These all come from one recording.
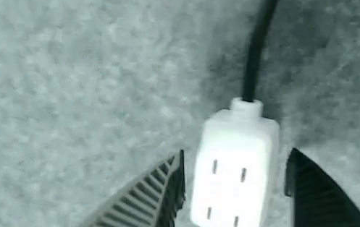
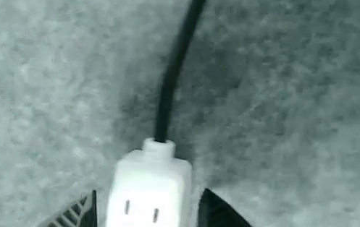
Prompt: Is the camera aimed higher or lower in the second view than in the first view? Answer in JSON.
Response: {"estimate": "higher"}

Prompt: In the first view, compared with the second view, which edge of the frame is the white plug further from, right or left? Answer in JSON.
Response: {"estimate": "left"}

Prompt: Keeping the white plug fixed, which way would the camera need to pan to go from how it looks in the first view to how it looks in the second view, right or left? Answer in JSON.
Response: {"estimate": "right"}

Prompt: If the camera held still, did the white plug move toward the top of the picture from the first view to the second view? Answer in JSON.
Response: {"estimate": "no"}

